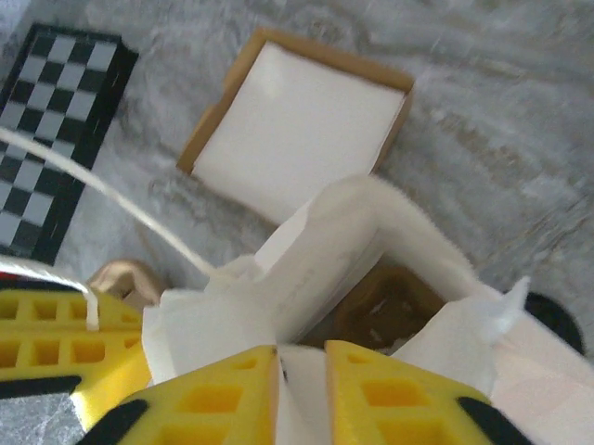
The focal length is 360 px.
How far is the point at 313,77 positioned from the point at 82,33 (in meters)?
0.38

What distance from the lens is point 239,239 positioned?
0.46 metres

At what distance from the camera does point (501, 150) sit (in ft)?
1.34

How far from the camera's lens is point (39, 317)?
0.13 m

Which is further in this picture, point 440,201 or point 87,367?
point 440,201

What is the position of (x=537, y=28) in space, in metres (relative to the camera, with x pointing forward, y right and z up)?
(0.427, 0.285, 0.232)

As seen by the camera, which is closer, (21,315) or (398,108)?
(21,315)

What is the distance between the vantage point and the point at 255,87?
1.545 feet

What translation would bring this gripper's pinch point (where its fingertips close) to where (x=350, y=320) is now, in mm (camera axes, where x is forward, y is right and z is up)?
(300, 55, -70)

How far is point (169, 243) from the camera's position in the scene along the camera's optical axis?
488mm

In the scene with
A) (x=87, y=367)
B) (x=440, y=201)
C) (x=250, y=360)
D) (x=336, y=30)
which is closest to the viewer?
(x=250, y=360)

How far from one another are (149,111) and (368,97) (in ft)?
1.06

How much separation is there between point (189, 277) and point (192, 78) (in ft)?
0.96

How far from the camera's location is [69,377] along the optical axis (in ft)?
0.36

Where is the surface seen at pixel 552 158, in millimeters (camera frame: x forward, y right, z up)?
(394, 279, 70)

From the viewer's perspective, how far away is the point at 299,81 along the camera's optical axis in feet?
1.51

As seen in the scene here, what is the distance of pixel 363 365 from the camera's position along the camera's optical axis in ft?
0.25

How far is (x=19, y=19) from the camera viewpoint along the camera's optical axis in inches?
23.42

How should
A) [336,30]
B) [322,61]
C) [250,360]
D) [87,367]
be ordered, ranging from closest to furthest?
[250,360], [87,367], [322,61], [336,30]

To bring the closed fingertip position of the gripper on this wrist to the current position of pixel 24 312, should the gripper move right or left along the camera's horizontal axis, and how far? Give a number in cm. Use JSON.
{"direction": "left", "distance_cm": 9.5}

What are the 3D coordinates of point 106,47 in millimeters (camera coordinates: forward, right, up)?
(529, -283, 259)

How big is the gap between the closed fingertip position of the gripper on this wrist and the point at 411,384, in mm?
32

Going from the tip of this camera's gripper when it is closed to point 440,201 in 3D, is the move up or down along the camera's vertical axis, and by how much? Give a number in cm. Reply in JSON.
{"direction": "up", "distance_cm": 6.0}

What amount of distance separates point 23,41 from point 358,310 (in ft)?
2.31

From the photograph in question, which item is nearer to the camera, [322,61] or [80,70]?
[322,61]

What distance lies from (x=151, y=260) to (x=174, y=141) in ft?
0.56

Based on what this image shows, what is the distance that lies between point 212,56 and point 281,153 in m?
0.21
